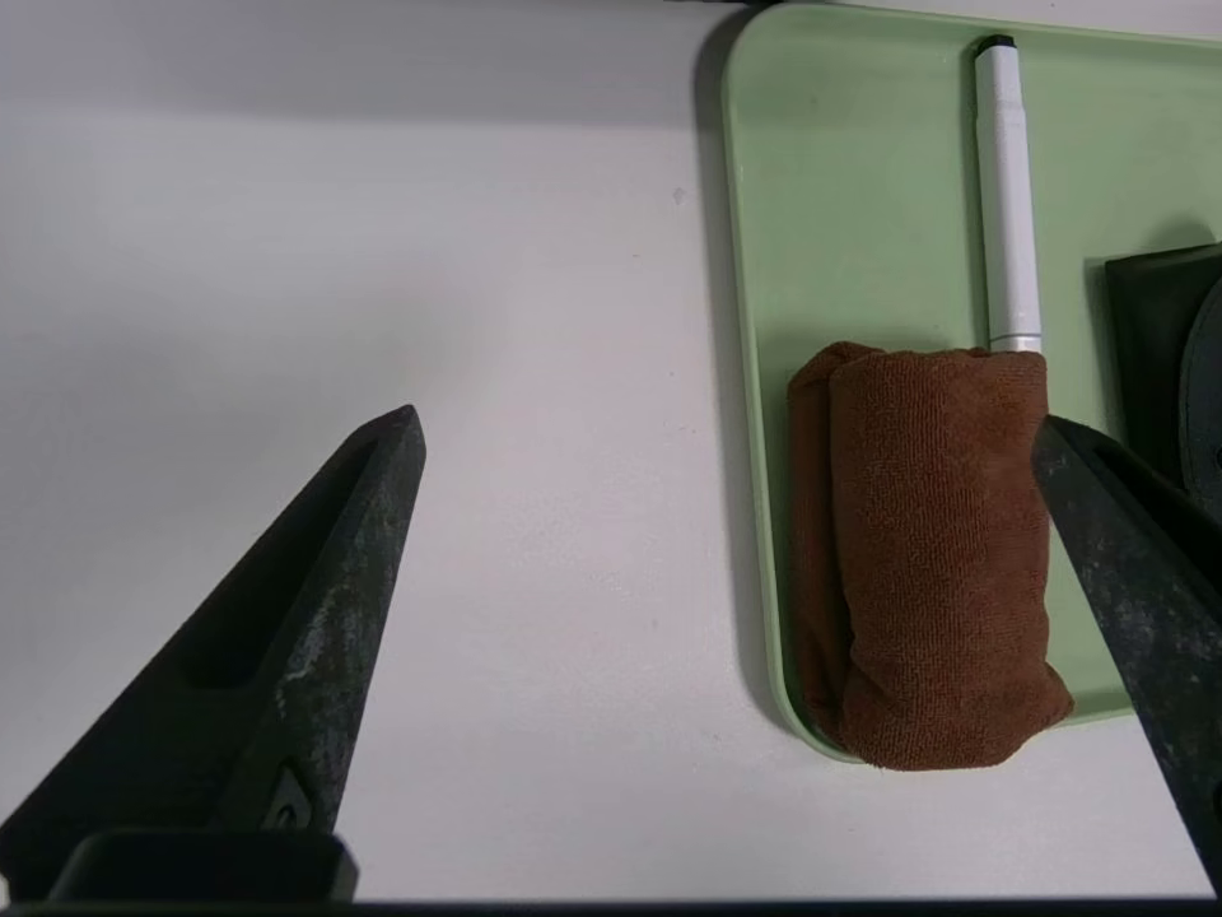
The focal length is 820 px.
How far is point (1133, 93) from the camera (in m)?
0.341
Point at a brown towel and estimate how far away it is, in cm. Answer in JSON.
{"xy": [932, 683], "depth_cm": 23.7}
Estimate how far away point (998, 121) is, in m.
0.307
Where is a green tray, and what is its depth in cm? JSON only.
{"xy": [1203, 142], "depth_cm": 35.0}
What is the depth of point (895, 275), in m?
0.305
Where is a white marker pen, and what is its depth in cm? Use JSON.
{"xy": [999, 99], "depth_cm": 30.7}
